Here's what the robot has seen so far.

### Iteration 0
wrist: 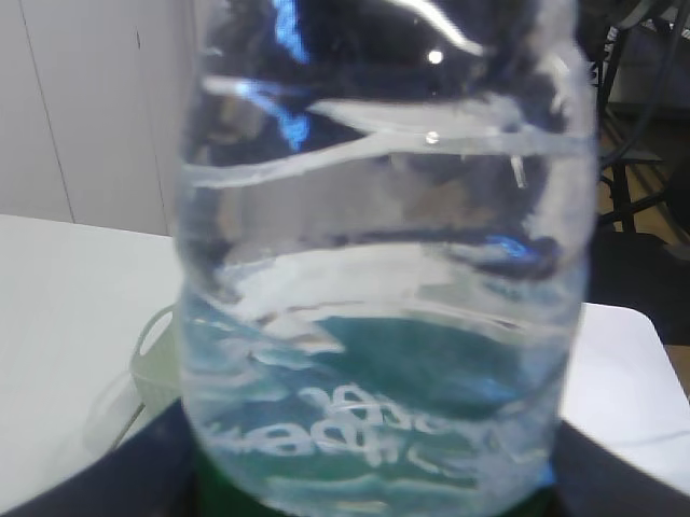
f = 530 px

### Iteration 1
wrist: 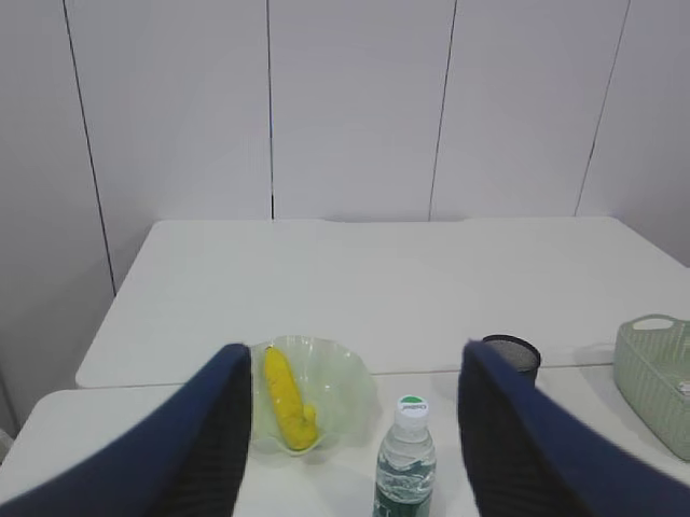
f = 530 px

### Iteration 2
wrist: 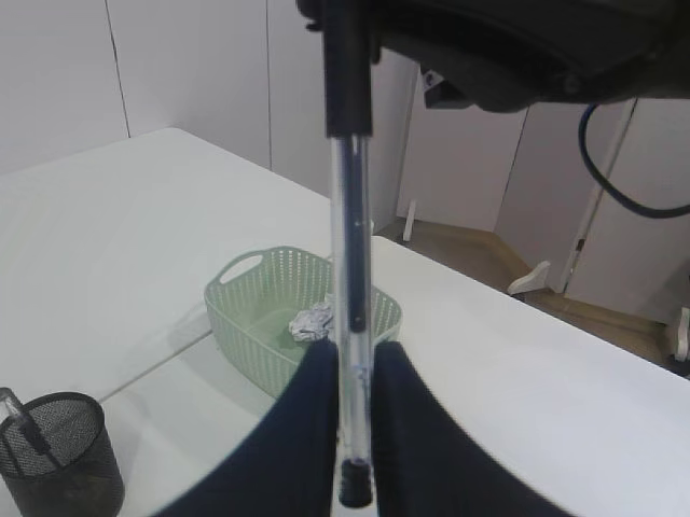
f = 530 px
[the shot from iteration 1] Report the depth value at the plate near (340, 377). Somewhere near 772 millimetres.
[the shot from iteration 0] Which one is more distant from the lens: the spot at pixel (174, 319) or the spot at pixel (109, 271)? That would be the spot at pixel (109, 271).
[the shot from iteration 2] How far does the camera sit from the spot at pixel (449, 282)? 796 millimetres or so.
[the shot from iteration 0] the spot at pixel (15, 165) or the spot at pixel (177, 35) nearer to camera Pretty sure it's the spot at pixel (15, 165).
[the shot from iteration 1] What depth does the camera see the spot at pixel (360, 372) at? 749 millimetres.
